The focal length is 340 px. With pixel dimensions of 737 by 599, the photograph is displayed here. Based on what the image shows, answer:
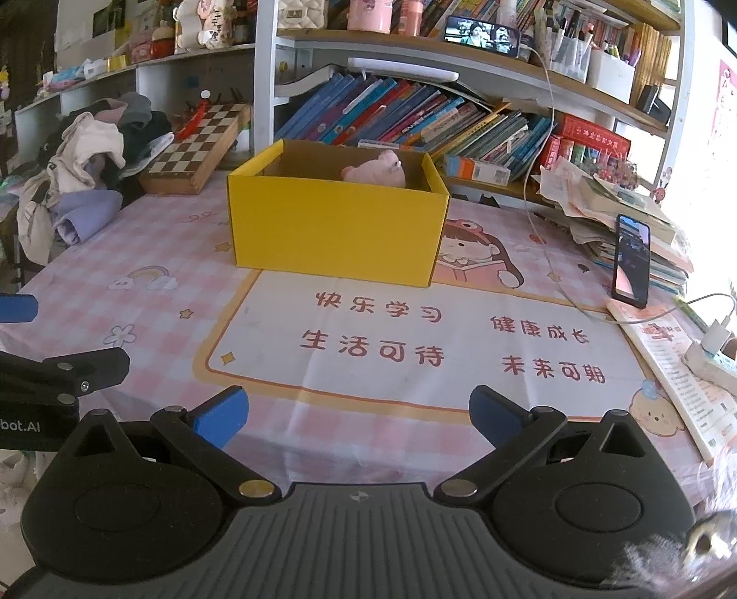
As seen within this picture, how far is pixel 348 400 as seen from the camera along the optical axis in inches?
10.65

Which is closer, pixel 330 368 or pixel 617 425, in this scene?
pixel 617 425

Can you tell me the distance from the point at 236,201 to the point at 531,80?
70.7 cm

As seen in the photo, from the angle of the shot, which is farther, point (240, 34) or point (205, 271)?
point (240, 34)

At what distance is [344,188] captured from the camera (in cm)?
33.4

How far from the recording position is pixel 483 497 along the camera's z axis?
53 mm

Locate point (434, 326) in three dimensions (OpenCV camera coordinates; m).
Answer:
(0.082, 0.021, 0.352)

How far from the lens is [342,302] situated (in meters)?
0.369

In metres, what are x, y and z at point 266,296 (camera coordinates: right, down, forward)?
(-0.097, -0.011, 0.367)

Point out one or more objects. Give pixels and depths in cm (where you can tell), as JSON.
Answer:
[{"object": "yellow cardboard box", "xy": [339, 231], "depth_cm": 36.5}, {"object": "pink plush pig", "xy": [378, 169], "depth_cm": 43.6}, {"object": "power strip", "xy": [710, 360]}, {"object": "upright phone", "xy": [632, 261], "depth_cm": 43.7}, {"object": "wooden chessboard", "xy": [198, 148], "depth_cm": 59.8}]

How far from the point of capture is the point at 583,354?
0.333 metres

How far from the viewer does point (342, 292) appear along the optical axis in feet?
1.257

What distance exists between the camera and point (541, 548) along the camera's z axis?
0.122 feet

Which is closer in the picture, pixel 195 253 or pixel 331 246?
pixel 331 246

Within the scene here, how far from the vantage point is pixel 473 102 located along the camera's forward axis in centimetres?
63.5

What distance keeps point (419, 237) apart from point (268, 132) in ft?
1.616

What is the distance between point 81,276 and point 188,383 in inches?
11.04

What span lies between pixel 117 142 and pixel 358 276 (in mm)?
574
